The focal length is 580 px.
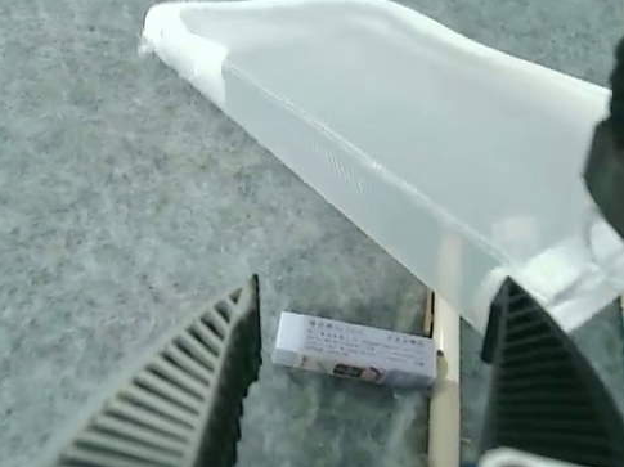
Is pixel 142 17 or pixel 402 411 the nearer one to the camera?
pixel 402 411

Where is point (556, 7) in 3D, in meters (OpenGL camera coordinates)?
(0.134, 0.124, -0.316)

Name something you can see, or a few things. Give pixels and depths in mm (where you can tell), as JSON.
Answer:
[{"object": "pouch", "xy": [403, 161]}, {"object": "white eraser", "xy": [354, 350], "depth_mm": 204}]

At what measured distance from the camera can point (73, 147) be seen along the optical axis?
0.25m

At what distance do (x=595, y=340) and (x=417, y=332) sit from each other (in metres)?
0.07

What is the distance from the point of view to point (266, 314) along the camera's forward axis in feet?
0.71

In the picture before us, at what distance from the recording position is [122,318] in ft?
0.70

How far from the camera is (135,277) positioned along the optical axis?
0.722 feet

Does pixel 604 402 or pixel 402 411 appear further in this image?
pixel 402 411

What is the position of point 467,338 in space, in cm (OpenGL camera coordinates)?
(5.9, -4.0, -21.7)

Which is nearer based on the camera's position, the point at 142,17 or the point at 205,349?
the point at 205,349

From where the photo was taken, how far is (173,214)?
0.767ft

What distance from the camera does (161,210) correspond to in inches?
9.23

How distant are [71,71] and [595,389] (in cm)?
25.1

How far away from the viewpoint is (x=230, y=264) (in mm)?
226

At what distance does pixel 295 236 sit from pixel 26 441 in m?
0.12

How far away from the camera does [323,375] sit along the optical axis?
0.21 m
